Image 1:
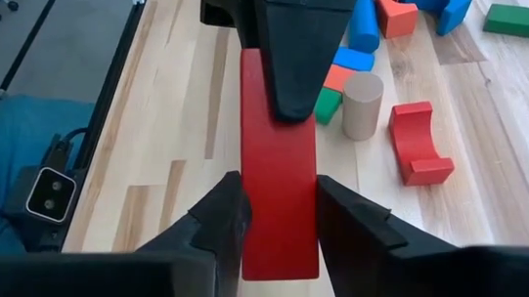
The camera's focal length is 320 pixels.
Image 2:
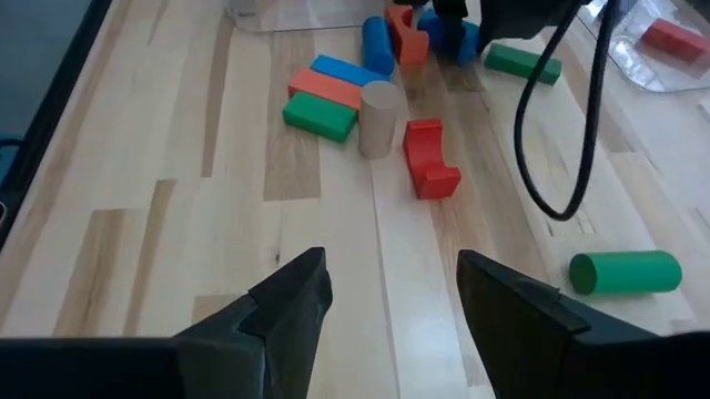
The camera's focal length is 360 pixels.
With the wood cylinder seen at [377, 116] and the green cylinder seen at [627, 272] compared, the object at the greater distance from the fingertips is the green cylinder.
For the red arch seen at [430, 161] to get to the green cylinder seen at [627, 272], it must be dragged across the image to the right.
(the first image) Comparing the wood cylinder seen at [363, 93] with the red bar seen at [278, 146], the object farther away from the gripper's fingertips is the wood cylinder.
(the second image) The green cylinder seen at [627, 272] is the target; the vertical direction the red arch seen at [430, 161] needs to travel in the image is down.
